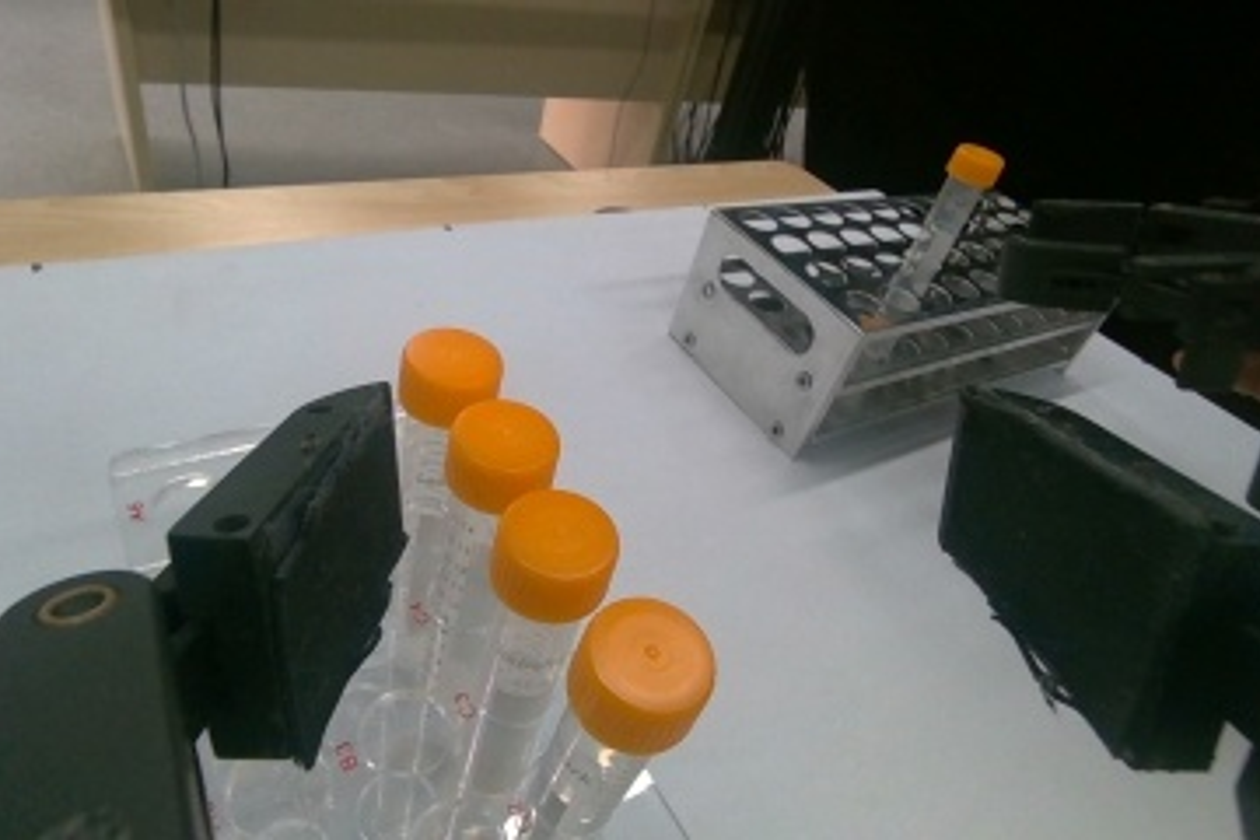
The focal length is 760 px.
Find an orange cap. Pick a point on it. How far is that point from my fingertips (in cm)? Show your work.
Where the fingertips would meet: pixel (662, 433), depth ≈ 11.2 cm
Orange cap: pixel (642, 656), depth ≈ 11.2 cm
Forward = object depth − fingertip depth = 11.2 − 11.2 = 0.0 cm
Right of the fingertips ≈ -0.3 cm
Down from the fingertips ≈ 3.3 cm
Distance = √(forward² + right² + down²) = √(0.0² + (-0.3)² + 3.3²) = 3.3 cm
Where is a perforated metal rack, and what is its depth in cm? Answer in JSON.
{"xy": [824, 369], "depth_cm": 32.2}
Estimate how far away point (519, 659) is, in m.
0.14
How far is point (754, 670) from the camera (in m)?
0.26
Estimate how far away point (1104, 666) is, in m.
0.08
